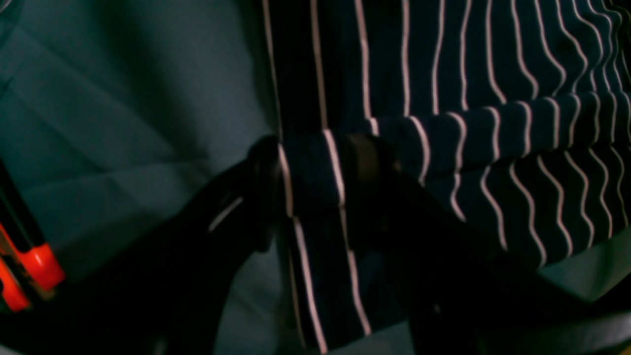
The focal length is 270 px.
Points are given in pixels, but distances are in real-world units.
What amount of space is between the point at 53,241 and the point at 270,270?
0.104 meters

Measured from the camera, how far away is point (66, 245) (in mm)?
127

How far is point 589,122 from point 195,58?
10.87 inches

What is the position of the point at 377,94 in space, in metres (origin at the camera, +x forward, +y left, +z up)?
(0.154, -0.033, 0.049)

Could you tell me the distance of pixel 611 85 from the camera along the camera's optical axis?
0.220 m

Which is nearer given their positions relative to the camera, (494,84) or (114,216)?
(114,216)

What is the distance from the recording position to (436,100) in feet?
0.558

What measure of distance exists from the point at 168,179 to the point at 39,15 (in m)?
0.099

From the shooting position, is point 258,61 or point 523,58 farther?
point 523,58

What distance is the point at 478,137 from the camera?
0.165 meters

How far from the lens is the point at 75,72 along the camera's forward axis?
129 mm

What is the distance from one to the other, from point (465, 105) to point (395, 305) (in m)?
0.135

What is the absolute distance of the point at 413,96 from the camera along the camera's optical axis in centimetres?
16.3

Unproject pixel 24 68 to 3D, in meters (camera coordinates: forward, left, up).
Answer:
(0.124, 0.142, 0.053)

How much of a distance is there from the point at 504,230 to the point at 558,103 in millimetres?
100

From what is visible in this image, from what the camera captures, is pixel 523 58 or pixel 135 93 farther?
pixel 523 58

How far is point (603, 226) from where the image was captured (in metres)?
0.207

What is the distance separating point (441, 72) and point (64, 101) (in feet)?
0.688

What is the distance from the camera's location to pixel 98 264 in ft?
0.425

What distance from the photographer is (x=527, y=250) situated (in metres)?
0.180

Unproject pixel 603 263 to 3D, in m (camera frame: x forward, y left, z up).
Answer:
(0.214, -0.230, -0.068)
